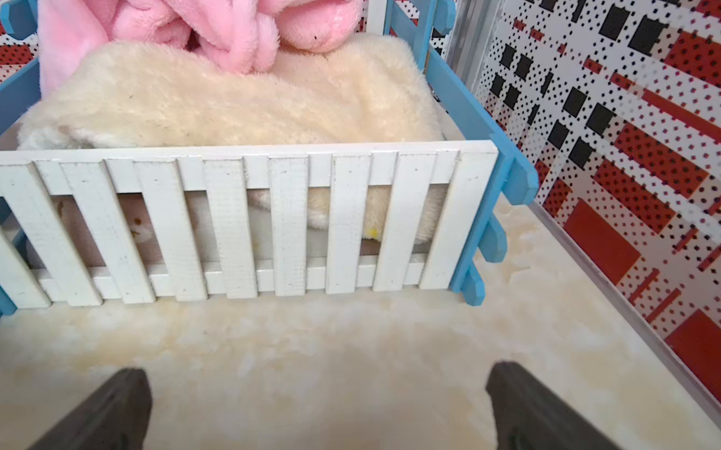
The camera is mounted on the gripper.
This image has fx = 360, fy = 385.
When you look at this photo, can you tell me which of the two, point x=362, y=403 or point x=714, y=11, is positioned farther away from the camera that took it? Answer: Point x=714, y=11
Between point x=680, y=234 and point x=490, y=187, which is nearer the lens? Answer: Point x=490, y=187
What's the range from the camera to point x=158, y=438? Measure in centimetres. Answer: 17.7 centimeters
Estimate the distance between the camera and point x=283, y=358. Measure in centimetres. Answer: 21.5 centimeters
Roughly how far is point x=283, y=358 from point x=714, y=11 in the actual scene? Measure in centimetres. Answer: 33.9 centimeters
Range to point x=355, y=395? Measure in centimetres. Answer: 20.9 centimeters
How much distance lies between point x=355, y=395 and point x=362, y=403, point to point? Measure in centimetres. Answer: 0.5 centimeters
